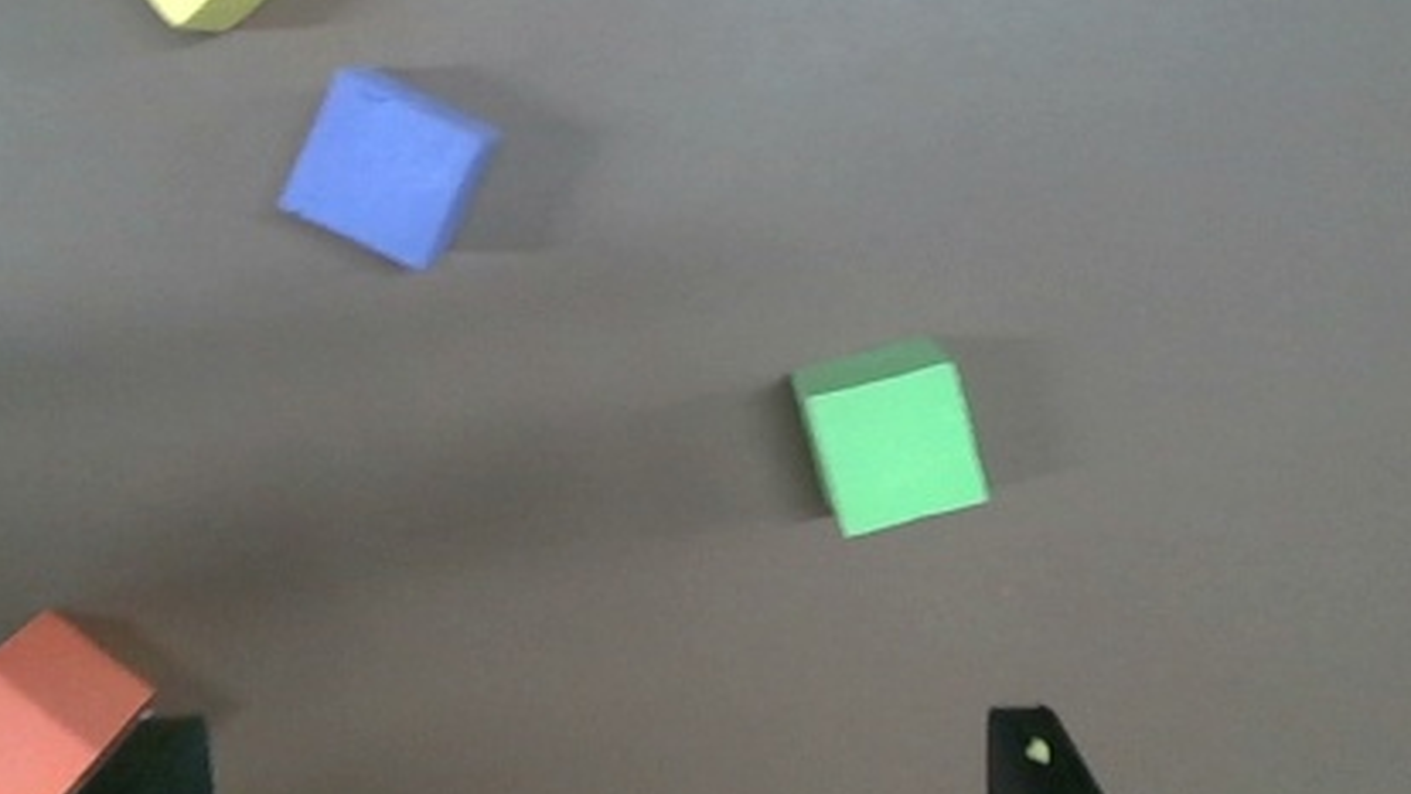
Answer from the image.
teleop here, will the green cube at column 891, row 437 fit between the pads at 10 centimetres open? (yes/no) yes
